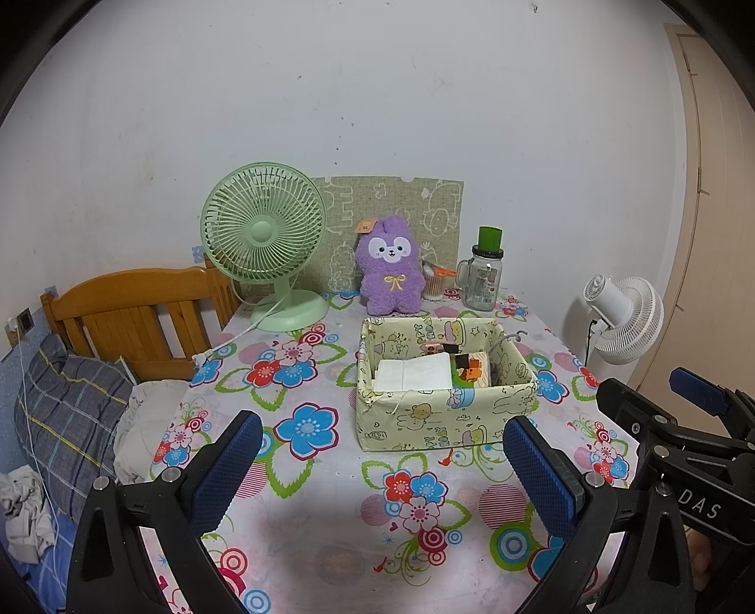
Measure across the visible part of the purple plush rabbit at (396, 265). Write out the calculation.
Real span ≈ 12.2 cm
Opposite edges: (362, 271), (418, 262)
Span in pixels = √((418 - 362)² + (271 - 262)²) = 57 px
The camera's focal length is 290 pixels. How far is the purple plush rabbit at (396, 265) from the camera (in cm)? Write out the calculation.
Depth = focal length × real span / span in pixels = 290 × 12.2 / 57 = 62.1 cm
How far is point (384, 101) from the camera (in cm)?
49.9
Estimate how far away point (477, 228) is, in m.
0.677
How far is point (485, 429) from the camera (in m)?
0.300
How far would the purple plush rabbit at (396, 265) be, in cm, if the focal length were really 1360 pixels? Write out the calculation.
Depth = focal length × real span / span in pixels = 1360 × 12.2 / 57 = 291.1 cm
